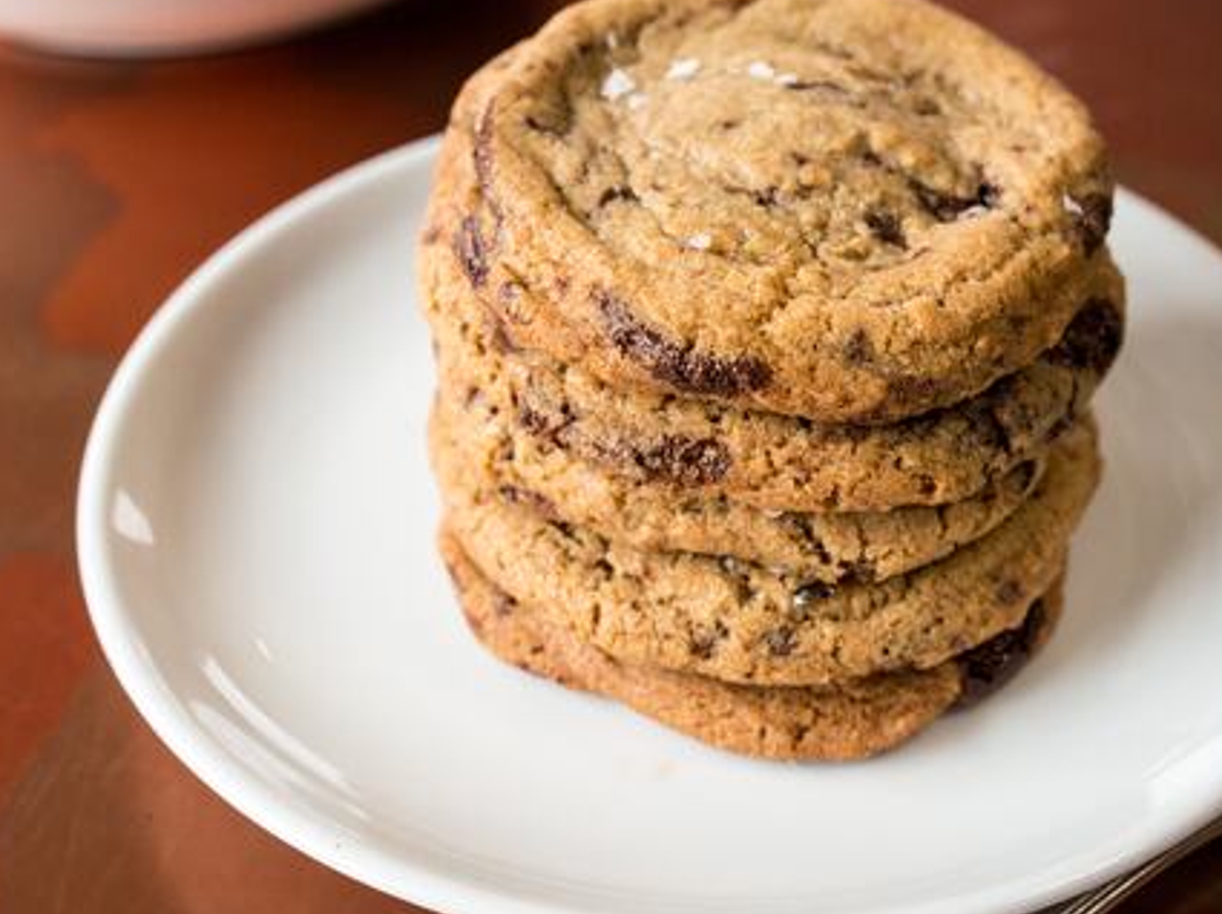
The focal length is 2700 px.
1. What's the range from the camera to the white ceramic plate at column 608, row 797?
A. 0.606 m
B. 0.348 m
B
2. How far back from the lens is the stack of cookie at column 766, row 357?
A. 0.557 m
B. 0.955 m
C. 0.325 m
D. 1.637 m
C
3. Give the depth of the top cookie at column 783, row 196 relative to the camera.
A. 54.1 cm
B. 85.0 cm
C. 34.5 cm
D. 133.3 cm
C
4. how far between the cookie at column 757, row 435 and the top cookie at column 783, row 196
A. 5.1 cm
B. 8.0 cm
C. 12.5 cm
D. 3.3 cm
D
